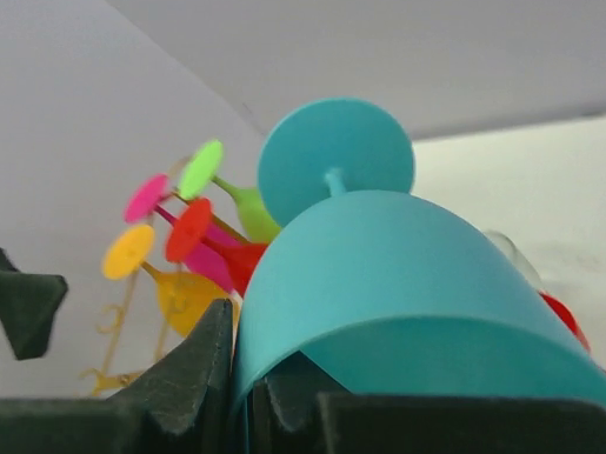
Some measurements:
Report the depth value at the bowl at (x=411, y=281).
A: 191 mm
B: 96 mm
B
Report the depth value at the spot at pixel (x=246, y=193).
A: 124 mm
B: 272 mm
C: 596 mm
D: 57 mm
C
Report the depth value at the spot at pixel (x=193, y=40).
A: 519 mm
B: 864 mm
B
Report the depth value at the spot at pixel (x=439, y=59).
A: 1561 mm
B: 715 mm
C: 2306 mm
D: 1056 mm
B
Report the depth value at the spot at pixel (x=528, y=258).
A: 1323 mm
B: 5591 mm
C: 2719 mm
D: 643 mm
D
